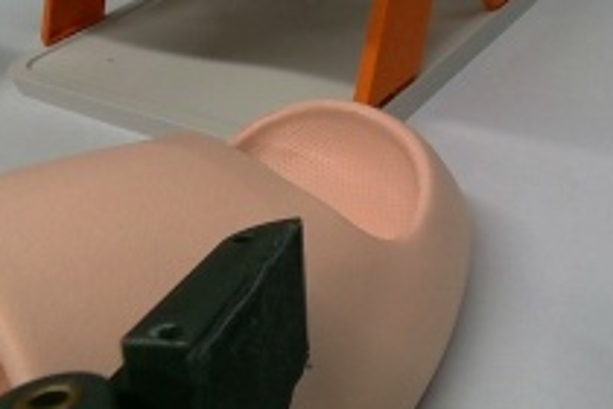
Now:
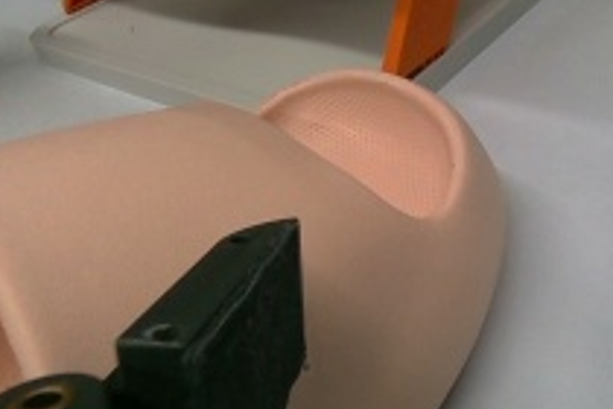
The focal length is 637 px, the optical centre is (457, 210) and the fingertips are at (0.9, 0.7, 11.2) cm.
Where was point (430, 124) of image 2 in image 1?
[398, 150]
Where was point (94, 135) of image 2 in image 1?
[76, 167]
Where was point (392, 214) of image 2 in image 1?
[362, 237]
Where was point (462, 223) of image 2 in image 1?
[428, 244]
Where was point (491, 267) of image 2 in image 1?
[457, 285]
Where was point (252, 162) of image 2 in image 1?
[229, 189]
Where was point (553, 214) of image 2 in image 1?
[518, 234]
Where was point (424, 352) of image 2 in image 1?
[394, 364]
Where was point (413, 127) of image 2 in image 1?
[382, 153]
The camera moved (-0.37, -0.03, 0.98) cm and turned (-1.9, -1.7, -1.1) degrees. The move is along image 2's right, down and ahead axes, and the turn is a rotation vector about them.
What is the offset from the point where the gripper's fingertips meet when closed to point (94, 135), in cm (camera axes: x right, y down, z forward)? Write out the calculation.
In image 1: (76, 167)
Lens distortion: small
Corrected for the turn = (76, 167) rotated by (1.9, 1.7, 1.1) degrees = (101, 140)
Disparity in x = 101 - 94 = 7 px, too small to triangulate
Estimated depth: about 12.9 cm
Right of the camera = (x - centre x) * depth / focal length = (94 - 457) * 12.9 / 637 = -7.4 cm
Down from the camera = (y - centre y) * depth / focal length = (135 - 210) * 12.9 / 637 = -1.5 cm
From the fingertips = (right, down, depth) - fingertips = (-7.4, -1.5, 12.9) - (0.9, 0.7, 11.2) = (-8.3, -2.2, 1.7) cm
Would closing now pinch that exact spot? no
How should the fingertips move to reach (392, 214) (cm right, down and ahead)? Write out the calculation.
In image 1: (362, 237)
Lens distortion: small
Corrected for the turn = (362, 237) rotated by (1.9, 1.7, 1.1) degrees = (381, 214)
Disparity in x = 381 - 392 = -11 px
Pixels from centre = 381 - 457 = -76 px
Depth = (focal length * move right - pixels from centre * move ahead) / disparity = (637 * (-0.37) - (-76) * 0.98) / (-11) = (-235.69 - (-74.48)) / (-11) = -161.21 / (-11) = 14.7 cm
Right of the camera = (x - centre x) * depth / focal length = (392 - 457) * 14.7 / 637 = -1.5 cm
Down from the camera = (y - centre y) * depth / focal length = (214 - 210) * 14.7 / 637 = 0.1 cm
From the fingertips = (right, down, depth) - fingertips = (-1.5, 0.1, 14.7) - (0.9, 0.7, 11.2) = (-2.4, -0.6, 3.5) cm
Would closing now pinch that exact spot? no
